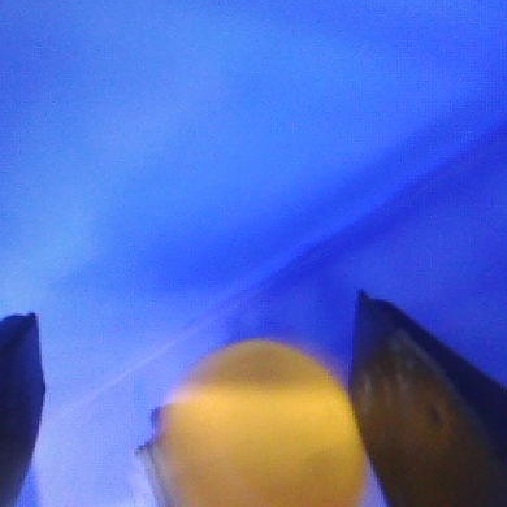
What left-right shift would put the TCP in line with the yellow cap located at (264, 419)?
0.013m right or so.
